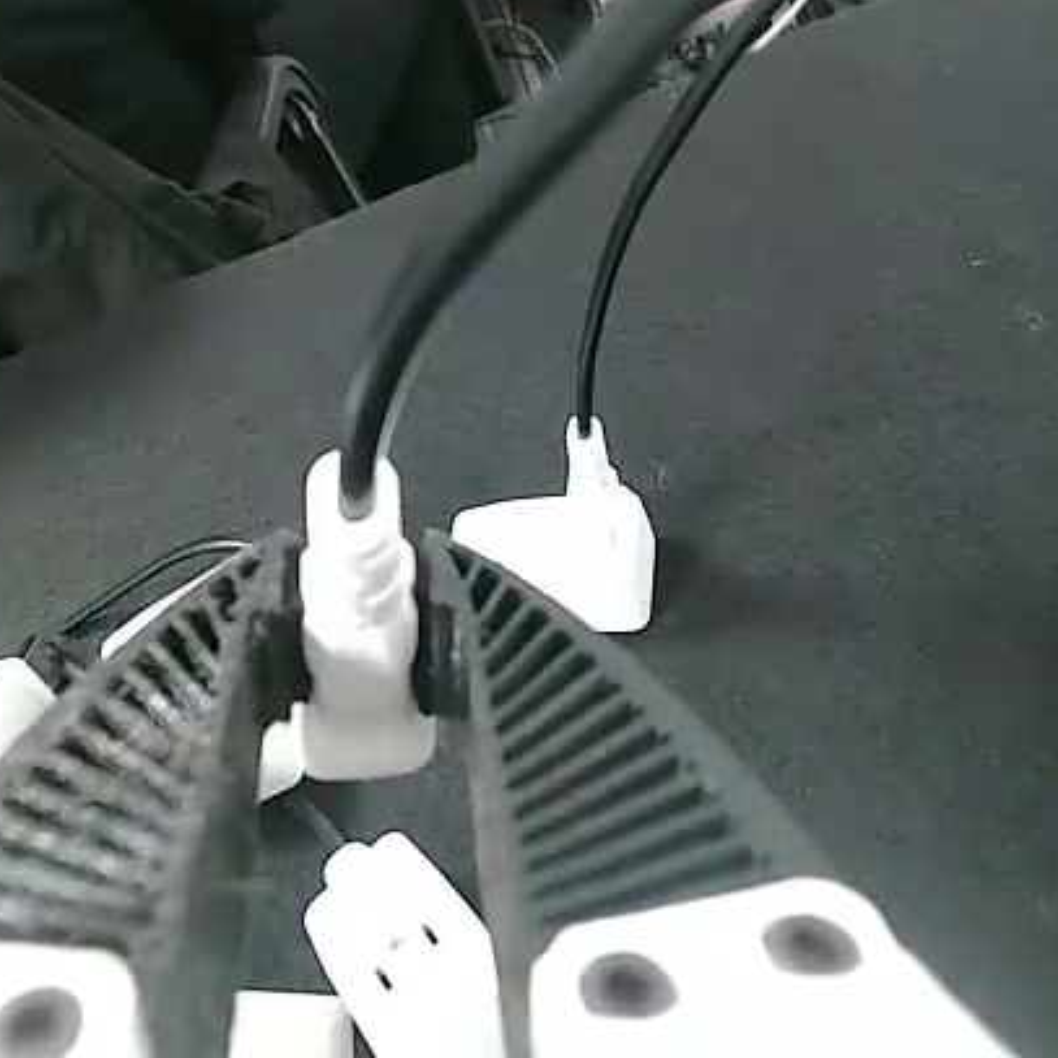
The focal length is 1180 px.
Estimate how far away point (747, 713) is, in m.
0.254
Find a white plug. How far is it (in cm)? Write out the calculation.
Location: (583, 544)
Opposite edges: (541, 497), (646, 622)
Size in the image = √((646 − 541)² + (622 − 497)²) = 163 px
Physical size ≈ 3.8 cm
Distance = focal length × physical size / size in the image = 1180 × 3.8 / 163 = 27.5 cm
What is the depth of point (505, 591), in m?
0.121
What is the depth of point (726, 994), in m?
0.075
